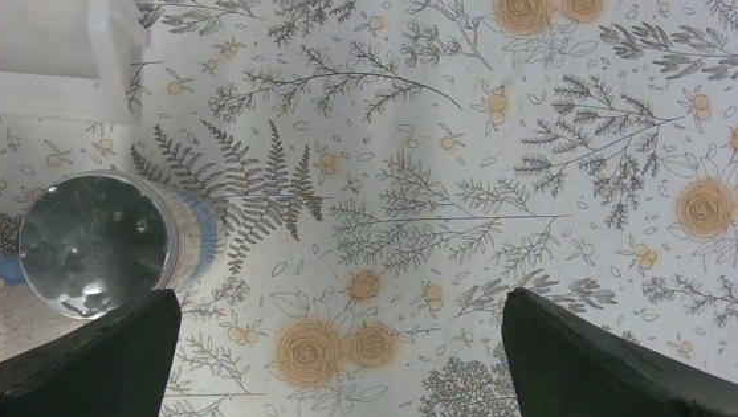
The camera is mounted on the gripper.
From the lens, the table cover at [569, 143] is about 39 cm away.
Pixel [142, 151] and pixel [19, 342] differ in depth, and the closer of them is pixel [19, 342].
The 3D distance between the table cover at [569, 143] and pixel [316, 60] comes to 17 cm.
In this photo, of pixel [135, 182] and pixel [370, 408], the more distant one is pixel [370, 408].
